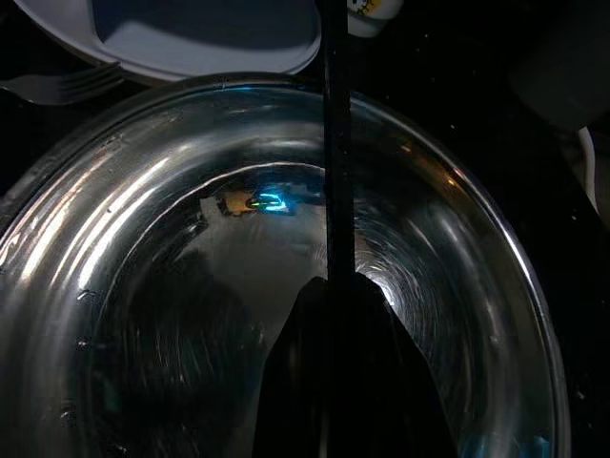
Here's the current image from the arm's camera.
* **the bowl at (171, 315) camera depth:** 130 mm
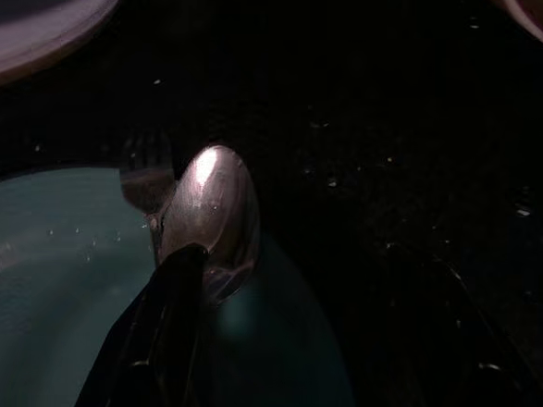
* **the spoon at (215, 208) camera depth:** 131 mm
